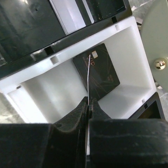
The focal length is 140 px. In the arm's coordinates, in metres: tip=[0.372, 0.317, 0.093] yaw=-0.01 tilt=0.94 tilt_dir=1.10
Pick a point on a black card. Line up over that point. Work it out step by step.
Black card: at (103, 70)
Going straight down, the gripper lands at: (66, 90)
Error right in the picture: about 0.066 m
Error up in the picture: about 0.033 m
Picture right, in the arm's axes = (cos(yaw), sin(yaw)) = (cos(-0.01), sin(-0.01)) = (1.000, -0.010)
Picture up, in the arm's axes = (-sin(yaw), cos(yaw)) = (0.010, 1.000)
Move = error right * picture right + error up * picture up = 0.066 * (1.000, -0.010) + 0.033 * (0.010, 1.000) = (0.066, 0.032) m
New position = tip + move = (0.372, 0.317) + (0.066, 0.032) = (0.438, 0.349) m
Length of the move = sqrt(0.066^2 + 0.032^2) = 0.073 m
Lined up already (within 0.02 m)? 0.073 >= 0.02, so no
